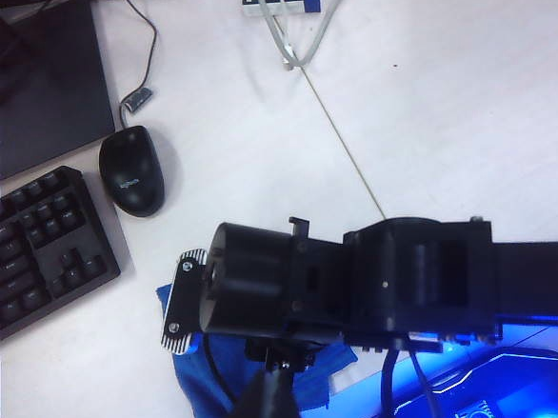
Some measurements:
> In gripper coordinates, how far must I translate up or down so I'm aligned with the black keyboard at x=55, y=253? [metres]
0.187 m down
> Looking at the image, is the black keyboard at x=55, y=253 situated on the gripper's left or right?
Left
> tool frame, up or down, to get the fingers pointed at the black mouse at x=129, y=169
Down
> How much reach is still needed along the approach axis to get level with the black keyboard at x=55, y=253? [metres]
0.305 m
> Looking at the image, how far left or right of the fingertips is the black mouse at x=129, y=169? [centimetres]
19.3 cm to the left
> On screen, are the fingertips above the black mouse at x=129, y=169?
No
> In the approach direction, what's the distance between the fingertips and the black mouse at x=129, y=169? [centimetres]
36.3 cm
